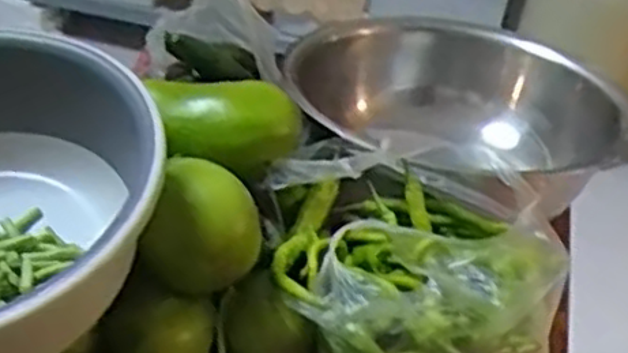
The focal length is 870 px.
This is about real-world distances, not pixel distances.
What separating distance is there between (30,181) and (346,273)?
0.880 feet

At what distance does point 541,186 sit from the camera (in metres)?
0.818

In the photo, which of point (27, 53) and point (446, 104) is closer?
point (27, 53)

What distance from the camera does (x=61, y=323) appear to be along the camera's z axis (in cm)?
51.8

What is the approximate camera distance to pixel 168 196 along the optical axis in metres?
0.618

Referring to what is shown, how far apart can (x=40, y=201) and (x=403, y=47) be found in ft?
1.630

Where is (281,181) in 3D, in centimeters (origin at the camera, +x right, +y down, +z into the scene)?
(-2.8, 0.5, 73.8)

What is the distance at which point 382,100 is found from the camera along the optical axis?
103.7 cm

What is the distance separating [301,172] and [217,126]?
9.3cm

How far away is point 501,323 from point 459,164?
163mm

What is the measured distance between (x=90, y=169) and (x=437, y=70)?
0.500m

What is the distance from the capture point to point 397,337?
64.8cm

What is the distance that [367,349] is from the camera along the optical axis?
0.645 meters

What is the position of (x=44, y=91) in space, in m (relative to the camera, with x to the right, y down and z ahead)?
(-0.213, -0.067, 0.679)

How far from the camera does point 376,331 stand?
0.650 metres

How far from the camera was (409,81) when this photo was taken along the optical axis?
1.054 metres

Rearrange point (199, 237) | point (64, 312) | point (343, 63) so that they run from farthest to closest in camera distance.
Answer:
point (343, 63) > point (199, 237) > point (64, 312)

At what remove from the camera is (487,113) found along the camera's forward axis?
1.046 m

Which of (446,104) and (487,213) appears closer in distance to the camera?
(487,213)

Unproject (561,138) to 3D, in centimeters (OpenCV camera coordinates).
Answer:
(27.1, -4.0, 99.0)

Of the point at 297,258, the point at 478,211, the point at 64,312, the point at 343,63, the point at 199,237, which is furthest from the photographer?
the point at 343,63

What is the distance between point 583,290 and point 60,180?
2.031m

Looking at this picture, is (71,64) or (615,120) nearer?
(71,64)
